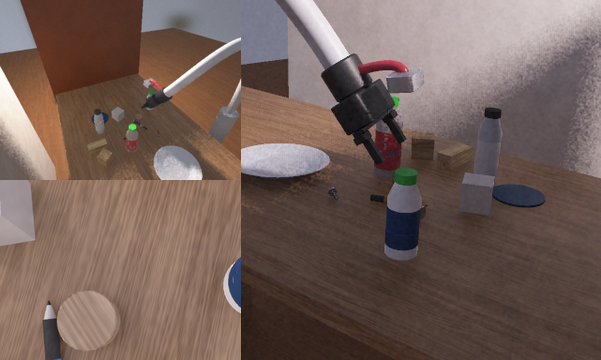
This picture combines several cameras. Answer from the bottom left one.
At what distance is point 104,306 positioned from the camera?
0.189 meters

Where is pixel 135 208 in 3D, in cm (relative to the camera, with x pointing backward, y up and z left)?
(-22.4, 4.9, -1.2)

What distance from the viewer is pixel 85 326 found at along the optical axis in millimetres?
188

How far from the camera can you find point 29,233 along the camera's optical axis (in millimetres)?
220

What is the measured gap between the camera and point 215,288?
0.203m

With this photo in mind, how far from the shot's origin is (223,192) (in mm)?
218

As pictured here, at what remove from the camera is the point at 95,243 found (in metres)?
0.223

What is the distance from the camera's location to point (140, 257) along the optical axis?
215 mm

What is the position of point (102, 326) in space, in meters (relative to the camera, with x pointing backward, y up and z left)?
(-0.186, -0.038, 0.012)

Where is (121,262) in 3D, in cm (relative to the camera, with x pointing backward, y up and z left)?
(-21.7, 0.6, -0.1)

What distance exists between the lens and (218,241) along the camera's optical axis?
0.210m

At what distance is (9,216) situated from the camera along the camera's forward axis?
7.56 inches
